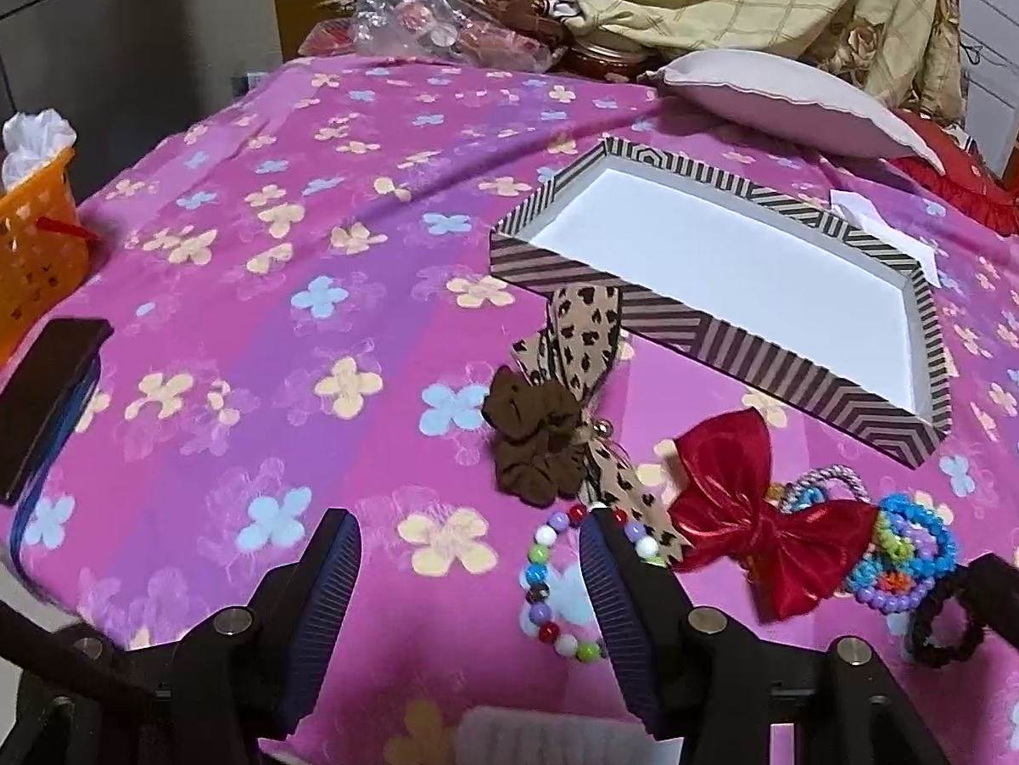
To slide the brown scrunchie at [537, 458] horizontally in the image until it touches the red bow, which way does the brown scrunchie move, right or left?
right
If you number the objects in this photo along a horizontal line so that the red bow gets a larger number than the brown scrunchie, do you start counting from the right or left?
left
